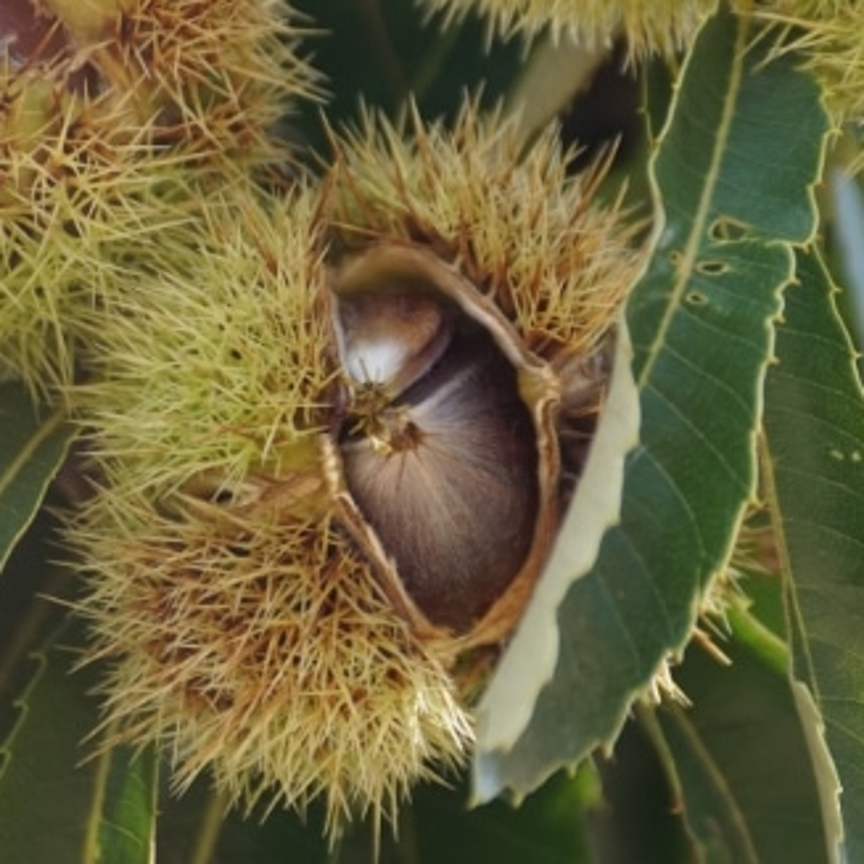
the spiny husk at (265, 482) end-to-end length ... 7.3 cm
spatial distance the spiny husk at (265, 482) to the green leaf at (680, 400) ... 4.4 cm
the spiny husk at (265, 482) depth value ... 29.2 cm
